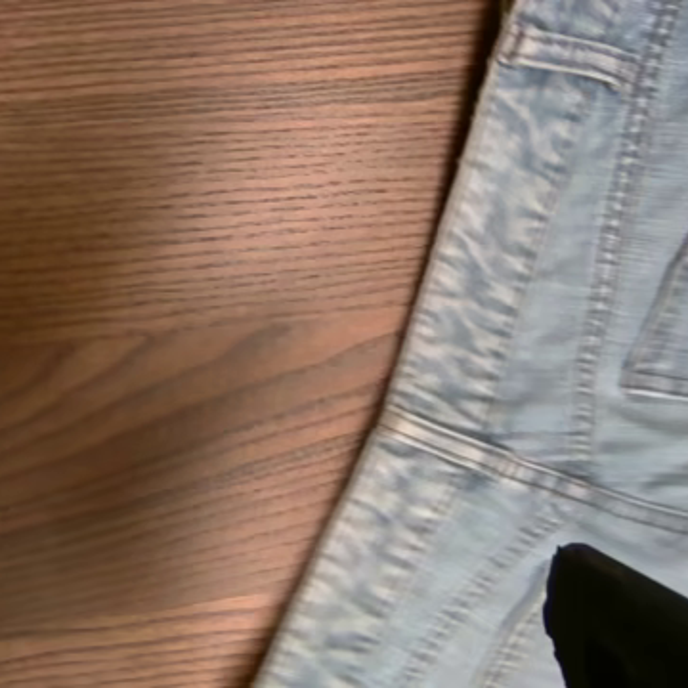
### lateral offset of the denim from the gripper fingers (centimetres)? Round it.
right: 16 centimeters

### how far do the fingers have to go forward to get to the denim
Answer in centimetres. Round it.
16 centimeters

